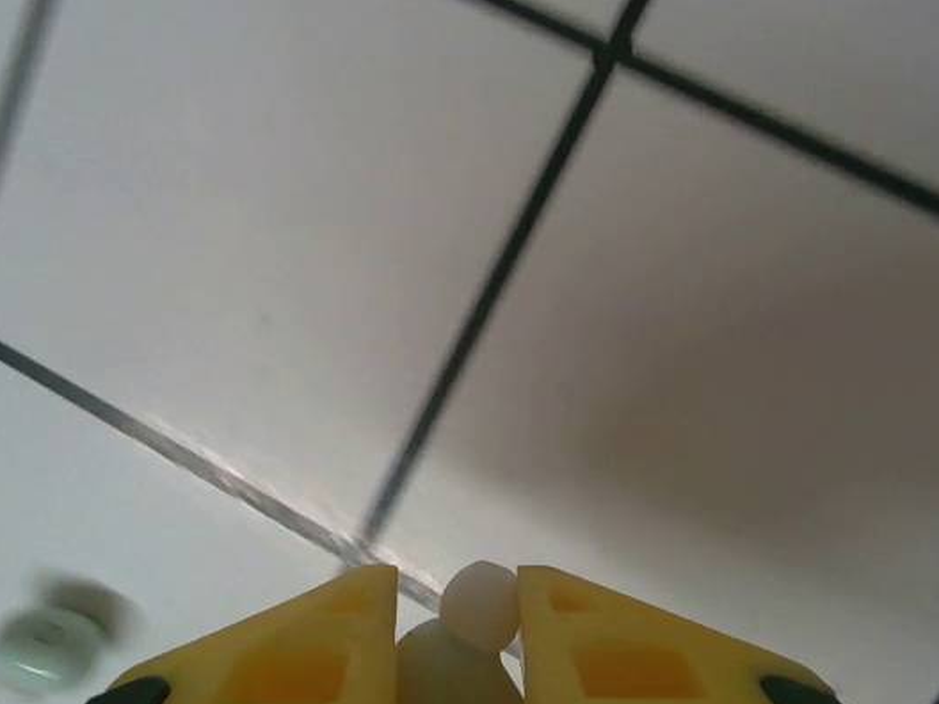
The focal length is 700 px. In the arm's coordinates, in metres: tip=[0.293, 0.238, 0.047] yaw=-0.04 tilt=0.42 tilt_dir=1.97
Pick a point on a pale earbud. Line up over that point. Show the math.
Pale earbud: pixel (481, 600)
Spot straight below the gripper: (461, 606)
Gap right in the image ≈ 0.004 m
Gap up in the image ≈ 0.005 m
Image right, in the arm's axes = (cos(yaw), sin(yaw)) = (cos(-0.04), sin(-0.04)) = (0.999, -0.040)
Image up, in the arm's axes = (-sin(yaw), cos(yaw)) = (0.040, 0.999)
Move = gap right · image right + gap up · image up = 0.004 · (0.999, -0.040) + 0.005 · (0.040, 0.999) = (0.004, 0.005) m
Goal = tip + move = (0.293, 0.238) + (0.004, 0.005) = (0.297, 0.243) m
Distance to move = √(0.004² + 0.005²) = 0.006 m
Lined up already (within 0.02 m)? 0.006 < 0.02, so yes
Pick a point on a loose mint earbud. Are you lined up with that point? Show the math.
Loose mint earbud: pixel (47, 639)
Spot straight below the gripper: (461, 606)
Gap right in the image ≈ -0.089 m
Gap up in the image ≈ -0.025 m
Image right, in the arm's axes = (cos(yaw), sin(yaw)) = (cos(-0.04), sin(-0.04)) = (0.999, -0.040)
Image up, in the arm's axes = (-sin(yaw), cos(yaw)) = (0.040, 0.999)
Move = gap right · image right + gap up · image up = -0.089 · (0.999, -0.040) + (-0.025) · (0.040, 0.999) = (-0.090, -0.021) m
Goal = tip + move = (0.293, 0.238) + (-0.090, -0.021) = (0.203, 0.217) m
Distance to move = √((-0.090)² + (-0.021)²) = 0.092 m
Lined up (within 0.02 m)? 0.092 ≥ 0.02, so no
